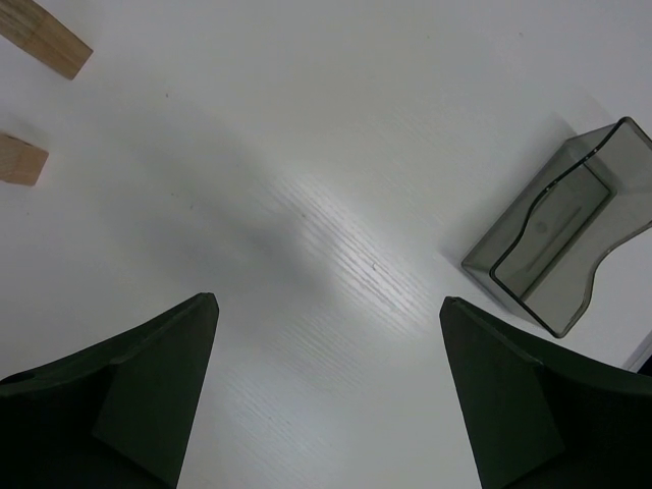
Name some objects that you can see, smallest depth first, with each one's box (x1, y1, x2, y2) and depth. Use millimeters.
- wooden block: [0, 0, 93, 79]; 254 mm
- wooden block: [0, 133, 49, 186]; 290 mm

